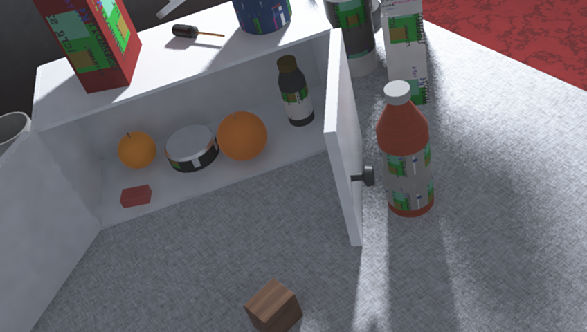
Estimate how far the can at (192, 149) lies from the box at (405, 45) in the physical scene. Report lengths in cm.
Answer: about 36.6 centimeters
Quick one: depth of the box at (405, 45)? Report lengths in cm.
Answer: about 87.8 centimeters
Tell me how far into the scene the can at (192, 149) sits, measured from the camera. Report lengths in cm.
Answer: about 93.9 centimeters
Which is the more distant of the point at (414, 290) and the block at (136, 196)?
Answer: the block at (136, 196)
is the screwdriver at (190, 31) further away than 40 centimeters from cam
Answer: yes
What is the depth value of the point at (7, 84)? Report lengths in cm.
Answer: about 125.7 centimeters
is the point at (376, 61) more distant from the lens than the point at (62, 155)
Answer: yes
